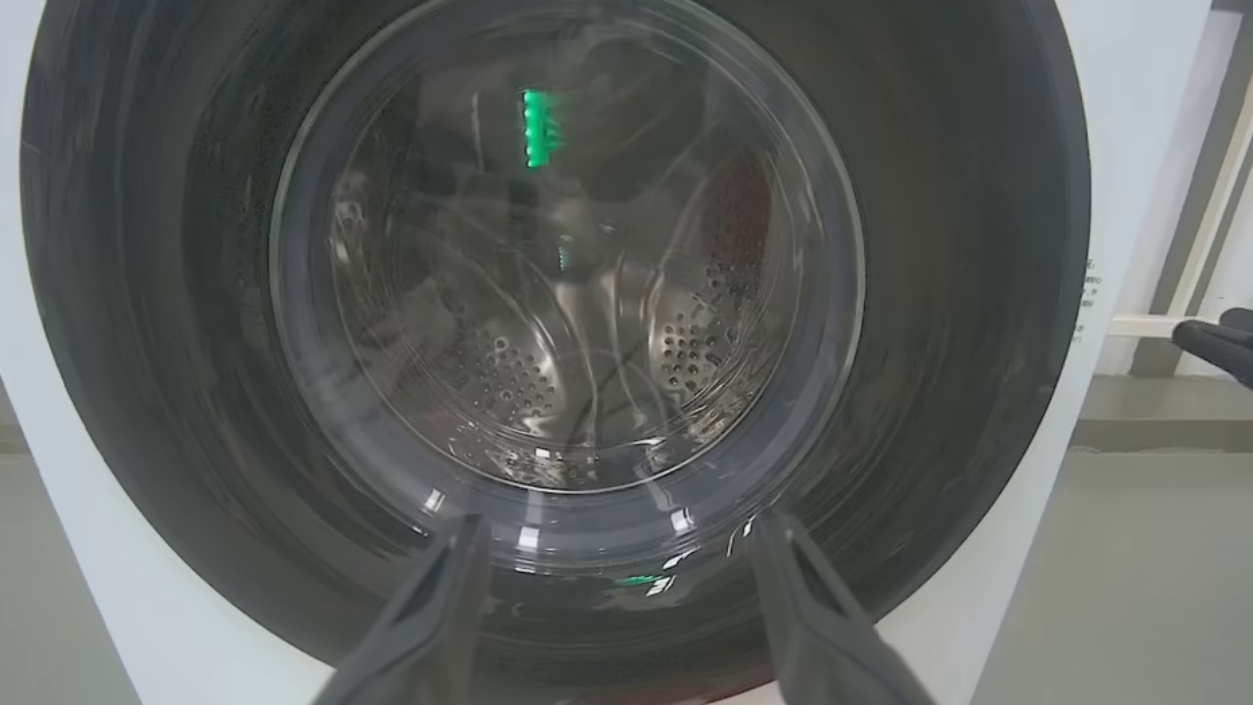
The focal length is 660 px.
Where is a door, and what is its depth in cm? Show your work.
Position in the image: (944, 359)
Edge pixels: (47, 337), (1070, 337)
Span in the image = 1070 - 47 = 1023 px
Real span ~ 47.2 cm
Distance from the camera = focal length * real span / span in the image = 660 * 47.2 / 1023 = 30.5 cm
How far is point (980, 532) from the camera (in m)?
0.412
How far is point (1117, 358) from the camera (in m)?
1.441
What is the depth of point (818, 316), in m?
0.347
